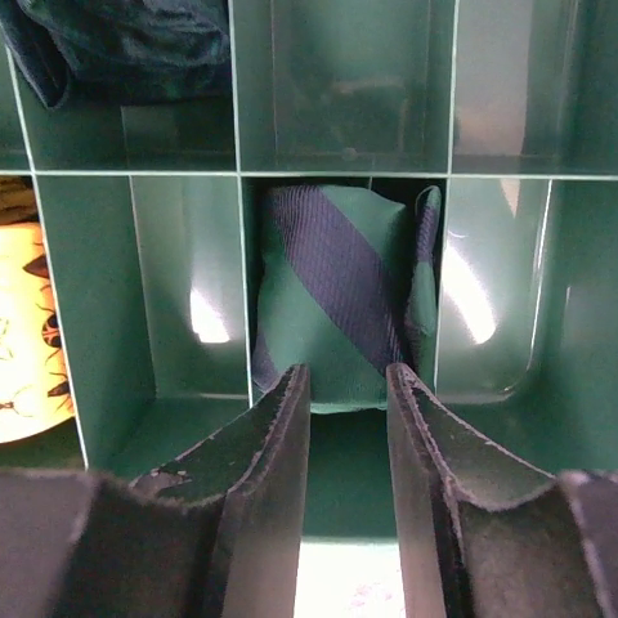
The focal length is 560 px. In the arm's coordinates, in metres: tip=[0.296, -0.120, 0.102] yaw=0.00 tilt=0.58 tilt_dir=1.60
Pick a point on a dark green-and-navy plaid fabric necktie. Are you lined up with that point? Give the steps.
Dark green-and-navy plaid fabric necktie: at (346, 295)
Going straight down, the gripper lands at: (348, 359)
Gap right in the picture ≈ -0.001 m
Gap up in the picture ≈ 0.017 m
Picture right, in the arm's axes = (cos(yaw), sin(yaw)) = (cos(0.00), sin(0.00)) = (1.000, 0.000)
Picture up, in the arm's axes = (-sin(yaw), cos(yaw)) = (0.000, 1.000)
Move = gap right × picture right + gap up × picture up = -0.001 × (1.000, 0.000) + 0.017 × (0.000, 1.000) = (-0.001, 0.017) m
New position = tip + move = (0.296, -0.120) + (-0.001, 0.017) = (0.295, -0.103) m
Length of the move = √((-0.001)² + 0.017²) = 0.017 m
Lined up (within 0.02 m)? 0.017 < 0.02, so yes
